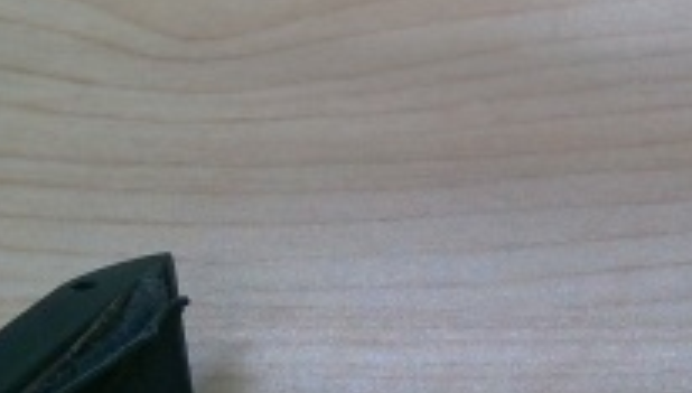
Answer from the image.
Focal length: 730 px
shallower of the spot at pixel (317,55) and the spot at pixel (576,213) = the spot at pixel (576,213)
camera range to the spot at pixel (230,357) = 12.7 cm
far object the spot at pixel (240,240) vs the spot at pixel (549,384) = the spot at pixel (240,240)
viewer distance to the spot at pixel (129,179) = 14.9 cm
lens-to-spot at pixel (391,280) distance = 13.0 cm
